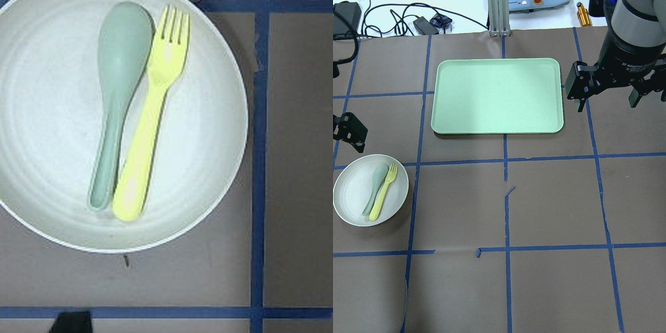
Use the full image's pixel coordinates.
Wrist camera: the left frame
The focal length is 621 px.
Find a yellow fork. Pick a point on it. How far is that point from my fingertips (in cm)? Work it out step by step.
Where the fingertips would meet: pixel (278, 323), depth ≈ 15.9 cm
Yellow fork: pixel (146, 116), depth ≈ 43.7 cm
Ahead = object depth - fingertip depth = 43.7 - 15.9 = 27.8 cm
Right of the fingertips ≈ -7.3 cm
Down from the fingertips ≈ -7.9 cm
Distance = √(ahead² + right² + down²) = √(27.8² + (-7.3)² + (-7.9)²) = 29.8 cm
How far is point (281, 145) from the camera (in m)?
0.455
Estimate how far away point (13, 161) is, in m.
0.447
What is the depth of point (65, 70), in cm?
44.2
